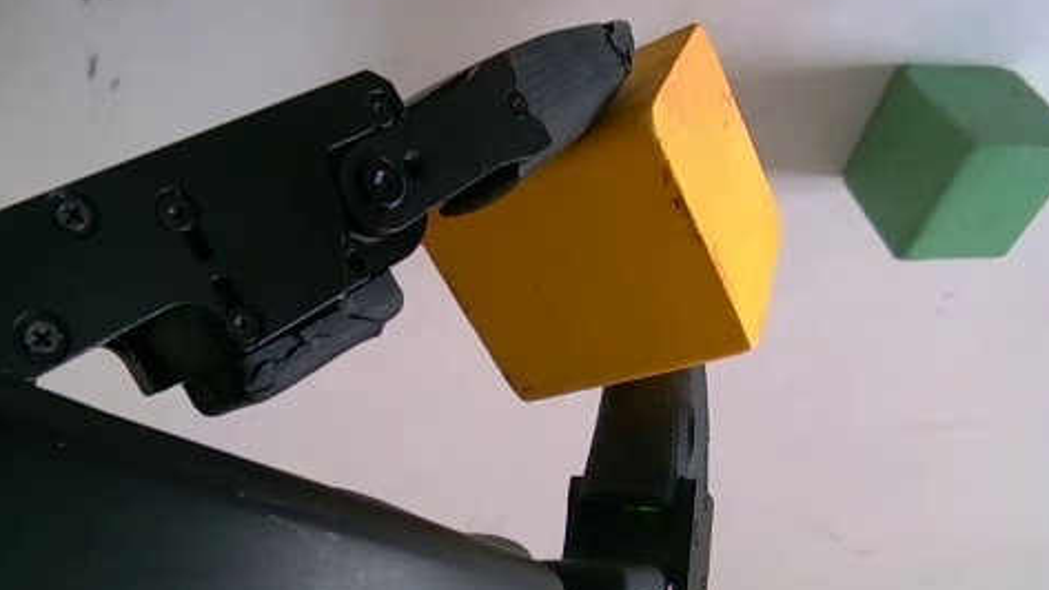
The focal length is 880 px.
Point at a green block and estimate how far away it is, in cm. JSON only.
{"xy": [965, 154], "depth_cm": 25.8}
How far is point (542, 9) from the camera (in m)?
0.244
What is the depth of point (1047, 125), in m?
0.268
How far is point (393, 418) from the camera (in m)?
0.355
